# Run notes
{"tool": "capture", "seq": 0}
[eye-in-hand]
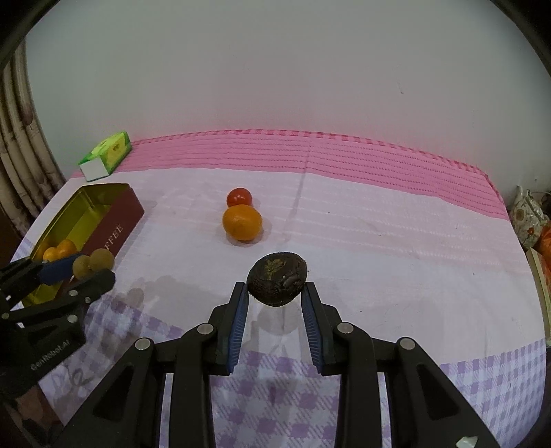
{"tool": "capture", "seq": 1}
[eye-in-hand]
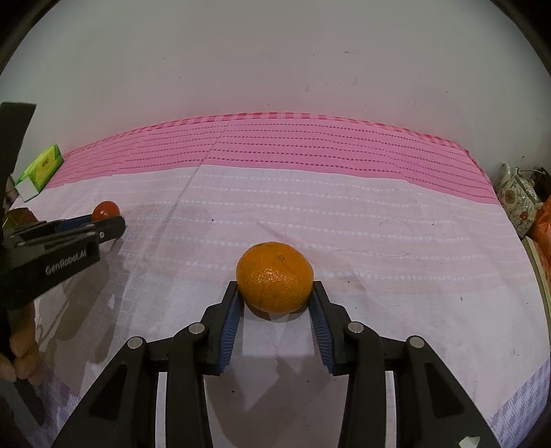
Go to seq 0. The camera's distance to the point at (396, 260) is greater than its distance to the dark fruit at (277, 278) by 9.1 centimetres.
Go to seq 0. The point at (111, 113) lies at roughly 41.8 centimetres from the camera.
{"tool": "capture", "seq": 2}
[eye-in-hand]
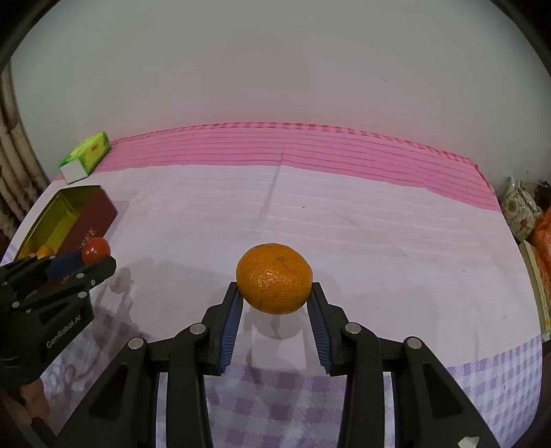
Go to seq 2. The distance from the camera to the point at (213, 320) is 8.5 centimetres.
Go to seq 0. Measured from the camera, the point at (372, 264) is 20.2 centimetres away.
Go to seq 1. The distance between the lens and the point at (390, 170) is 21.2 centimetres.
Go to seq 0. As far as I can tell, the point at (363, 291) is 18.3 centimetres from the camera.
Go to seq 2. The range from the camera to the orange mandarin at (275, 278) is 10.2 centimetres.
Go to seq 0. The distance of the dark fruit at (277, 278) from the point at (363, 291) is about 11.4 centimetres.
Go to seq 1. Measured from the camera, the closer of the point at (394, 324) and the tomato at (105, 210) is the point at (394, 324).
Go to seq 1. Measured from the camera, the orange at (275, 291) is 10.1 centimetres away.
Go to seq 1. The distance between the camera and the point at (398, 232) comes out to 15.6 centimetres.
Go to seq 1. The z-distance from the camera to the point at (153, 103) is 28.9 centimetres.
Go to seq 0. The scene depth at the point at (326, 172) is 30.7 centimetres.
